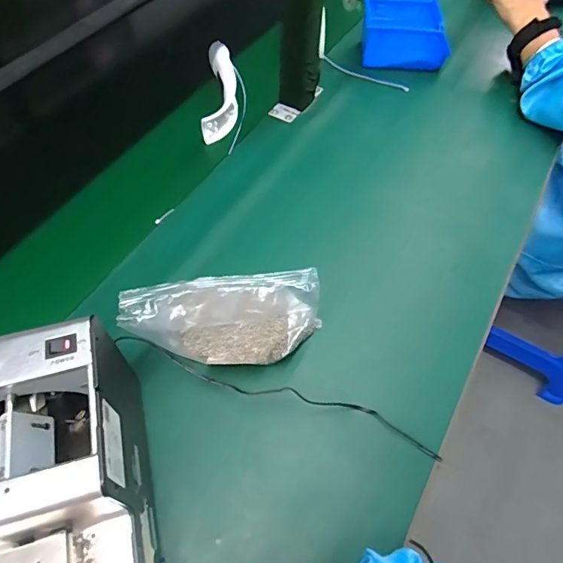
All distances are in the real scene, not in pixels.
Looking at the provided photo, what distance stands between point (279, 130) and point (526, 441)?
44.04 inches

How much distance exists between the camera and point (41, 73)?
1.19 meters

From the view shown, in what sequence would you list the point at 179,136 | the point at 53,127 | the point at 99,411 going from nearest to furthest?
1. the point at 99,411
2. the point at 179,136
3. the point at 53,127

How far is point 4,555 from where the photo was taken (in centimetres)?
27.5

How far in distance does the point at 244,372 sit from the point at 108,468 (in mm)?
188

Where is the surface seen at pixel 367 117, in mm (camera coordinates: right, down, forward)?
(130, -249, 675)

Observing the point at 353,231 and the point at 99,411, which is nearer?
the point at 99,411

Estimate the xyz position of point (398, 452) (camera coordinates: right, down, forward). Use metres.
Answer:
(0.104, 0.153, 0.408)

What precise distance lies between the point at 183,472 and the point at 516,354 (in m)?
1.11

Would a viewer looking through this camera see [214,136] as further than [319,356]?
Yes

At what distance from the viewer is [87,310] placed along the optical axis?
1.574 ft

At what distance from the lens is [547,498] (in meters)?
1.23

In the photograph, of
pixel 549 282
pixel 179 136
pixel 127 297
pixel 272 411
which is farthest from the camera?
pixel 549 282

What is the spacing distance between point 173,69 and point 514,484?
1.81 metres

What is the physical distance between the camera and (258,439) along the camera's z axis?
16.71 inches

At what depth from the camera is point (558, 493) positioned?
3.998ft

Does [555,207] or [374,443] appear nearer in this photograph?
[374,443]

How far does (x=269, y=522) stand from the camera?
0.39 meters

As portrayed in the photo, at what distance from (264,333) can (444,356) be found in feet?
0.61

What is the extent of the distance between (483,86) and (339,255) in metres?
0.42

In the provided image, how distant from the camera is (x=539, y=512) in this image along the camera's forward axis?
1216 millimetres

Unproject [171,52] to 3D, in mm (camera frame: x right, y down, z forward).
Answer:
(-427, -889, 1694)

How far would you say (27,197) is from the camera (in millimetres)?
1352
